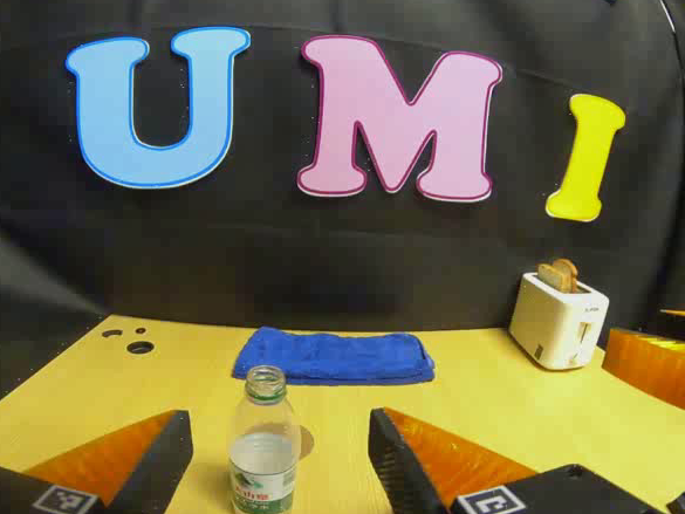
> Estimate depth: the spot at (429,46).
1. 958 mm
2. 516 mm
2
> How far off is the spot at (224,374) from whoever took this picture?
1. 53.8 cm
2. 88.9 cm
1
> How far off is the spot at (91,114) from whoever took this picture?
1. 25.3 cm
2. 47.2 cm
2
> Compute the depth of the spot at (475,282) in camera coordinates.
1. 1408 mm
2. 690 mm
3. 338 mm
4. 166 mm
2
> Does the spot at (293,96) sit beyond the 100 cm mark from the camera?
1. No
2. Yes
1
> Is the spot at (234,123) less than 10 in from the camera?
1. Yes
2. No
2
